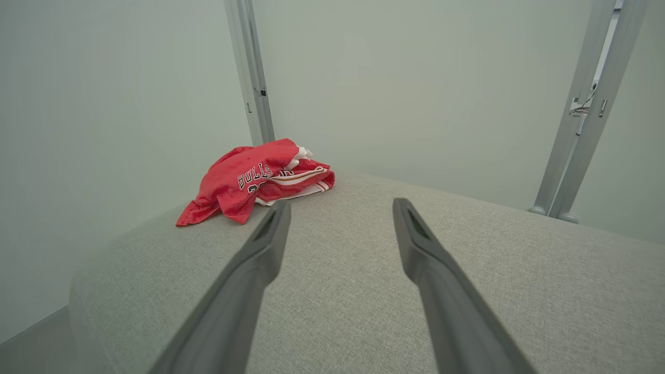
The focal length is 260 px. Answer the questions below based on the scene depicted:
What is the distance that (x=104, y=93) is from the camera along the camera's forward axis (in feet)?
2.055

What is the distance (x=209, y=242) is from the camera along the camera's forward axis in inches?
14.74

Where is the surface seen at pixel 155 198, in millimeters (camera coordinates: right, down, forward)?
(-538, 37, 773)

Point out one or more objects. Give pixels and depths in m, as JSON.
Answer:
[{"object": "garment", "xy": [254, 179], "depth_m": 0.402}]

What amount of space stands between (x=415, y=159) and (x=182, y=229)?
63.3cm

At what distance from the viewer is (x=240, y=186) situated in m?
0.402

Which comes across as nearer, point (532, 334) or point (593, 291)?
point (532, 334)

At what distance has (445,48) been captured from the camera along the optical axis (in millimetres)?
618

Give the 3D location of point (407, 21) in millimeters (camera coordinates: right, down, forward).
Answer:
(193, -421, 648)

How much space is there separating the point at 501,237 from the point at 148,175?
87.3cm

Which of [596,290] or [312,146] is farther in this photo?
[312,146]

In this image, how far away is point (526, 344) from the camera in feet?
0.678

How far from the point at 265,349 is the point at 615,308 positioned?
12.91 inches

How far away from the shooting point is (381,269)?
29.3 cm

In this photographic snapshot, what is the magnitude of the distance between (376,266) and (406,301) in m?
0.053

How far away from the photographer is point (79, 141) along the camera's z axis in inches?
23.82

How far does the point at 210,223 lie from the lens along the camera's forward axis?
0.417 metres

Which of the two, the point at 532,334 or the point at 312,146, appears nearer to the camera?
the point at 532,334
